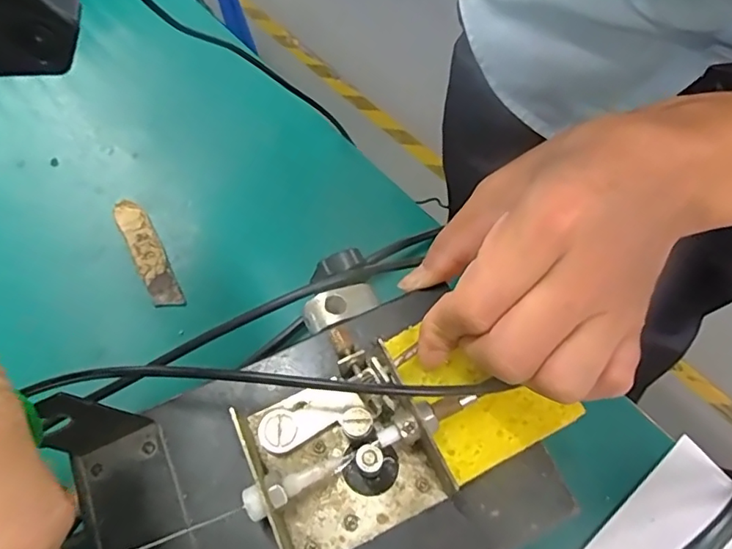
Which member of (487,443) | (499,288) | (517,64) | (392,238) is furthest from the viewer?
(517,64)

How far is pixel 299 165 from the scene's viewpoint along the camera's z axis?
384mm

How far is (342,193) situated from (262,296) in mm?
90

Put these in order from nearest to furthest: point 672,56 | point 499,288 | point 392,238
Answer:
point 499,288, point 392,238, point 672,56

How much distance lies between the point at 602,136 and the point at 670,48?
0.855ft

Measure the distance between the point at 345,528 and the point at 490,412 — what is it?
7.2cm

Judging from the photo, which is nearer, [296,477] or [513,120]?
[296,477]

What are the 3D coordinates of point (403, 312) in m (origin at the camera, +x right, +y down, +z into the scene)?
(0.017, 0.017, 0.244)

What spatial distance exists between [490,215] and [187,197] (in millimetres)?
233

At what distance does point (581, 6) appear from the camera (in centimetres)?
43.3

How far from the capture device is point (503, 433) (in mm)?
214

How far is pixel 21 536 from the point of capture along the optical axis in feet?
0.40

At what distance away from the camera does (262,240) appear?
37.3 centimetres

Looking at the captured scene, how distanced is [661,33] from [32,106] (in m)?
0.46

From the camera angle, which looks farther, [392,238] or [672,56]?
[672,56]

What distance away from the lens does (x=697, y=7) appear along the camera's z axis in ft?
1.10

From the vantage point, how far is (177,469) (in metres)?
0.21

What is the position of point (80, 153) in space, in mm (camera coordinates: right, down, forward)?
(-202, -86, 381)

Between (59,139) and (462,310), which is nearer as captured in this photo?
(462,310)

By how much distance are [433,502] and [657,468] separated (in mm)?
142

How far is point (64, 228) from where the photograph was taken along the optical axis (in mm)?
352

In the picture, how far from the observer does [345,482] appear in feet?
0.69

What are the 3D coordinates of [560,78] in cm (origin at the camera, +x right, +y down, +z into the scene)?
(16.8, -16.9, 46.5)
